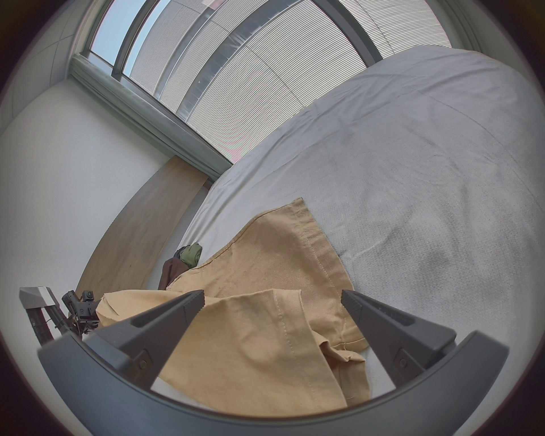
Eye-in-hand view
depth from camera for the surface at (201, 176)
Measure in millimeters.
1271 mm

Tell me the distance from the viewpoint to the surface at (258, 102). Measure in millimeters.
907 mm

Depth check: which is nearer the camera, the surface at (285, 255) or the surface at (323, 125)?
The surface at (285, 255)

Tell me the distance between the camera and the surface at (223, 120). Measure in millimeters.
1023 mm

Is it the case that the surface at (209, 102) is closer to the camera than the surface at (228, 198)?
No

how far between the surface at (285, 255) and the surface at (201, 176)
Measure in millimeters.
1336 mm

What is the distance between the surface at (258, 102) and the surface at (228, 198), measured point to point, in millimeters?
829 mm

